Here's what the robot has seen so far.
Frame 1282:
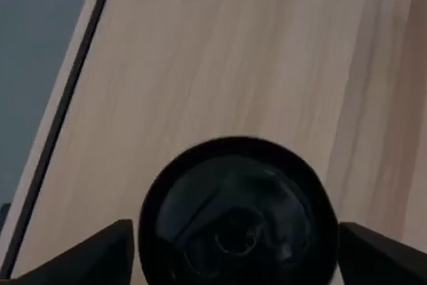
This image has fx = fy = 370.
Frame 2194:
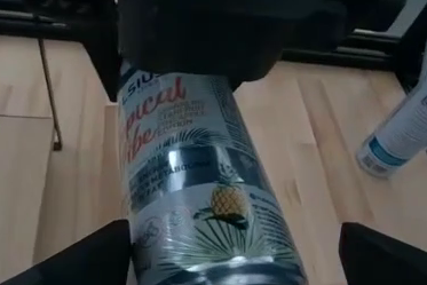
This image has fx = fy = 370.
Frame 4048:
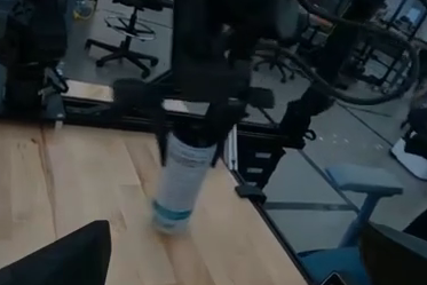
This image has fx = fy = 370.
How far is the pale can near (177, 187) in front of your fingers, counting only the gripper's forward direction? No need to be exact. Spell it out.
Thirty-four centimetres
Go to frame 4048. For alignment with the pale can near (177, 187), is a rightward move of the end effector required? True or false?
False
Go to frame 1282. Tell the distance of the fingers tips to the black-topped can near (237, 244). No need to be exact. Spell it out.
One centimetre
